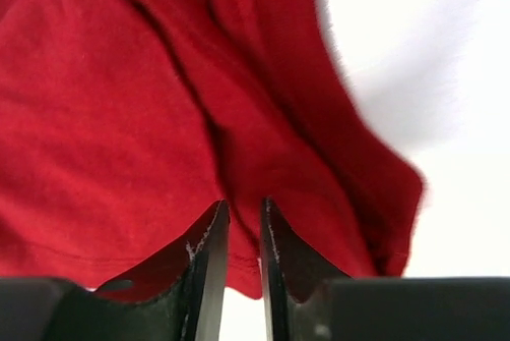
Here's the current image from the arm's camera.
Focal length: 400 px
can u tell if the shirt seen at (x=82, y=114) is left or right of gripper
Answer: Left.
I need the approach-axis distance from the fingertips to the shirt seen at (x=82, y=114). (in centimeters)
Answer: 4.3 centimeters.
